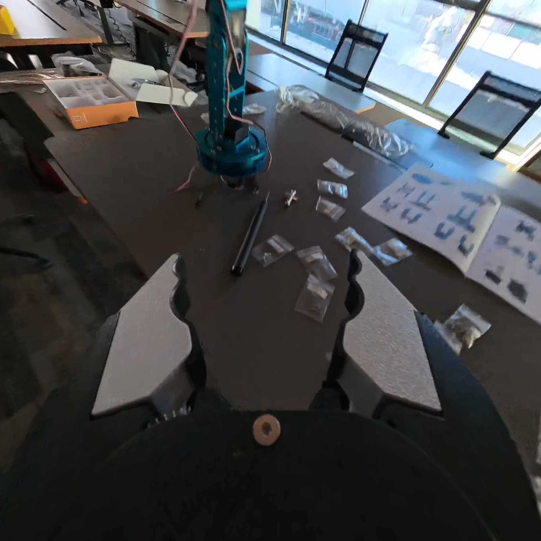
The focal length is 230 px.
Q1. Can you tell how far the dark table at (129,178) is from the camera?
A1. The dark table at (129,178) sits about 0.406 metres away.

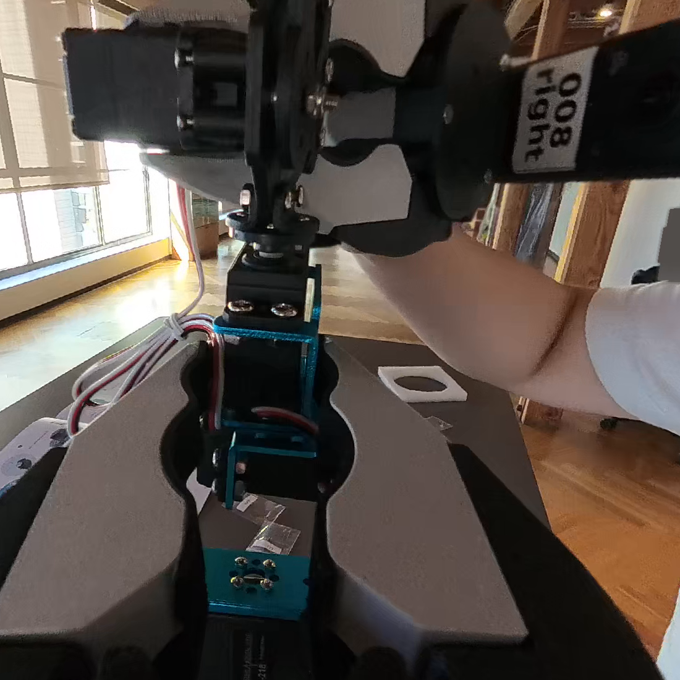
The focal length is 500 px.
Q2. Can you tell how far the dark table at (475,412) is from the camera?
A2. The dark table at (475,412) sits about 0.818 metres away.

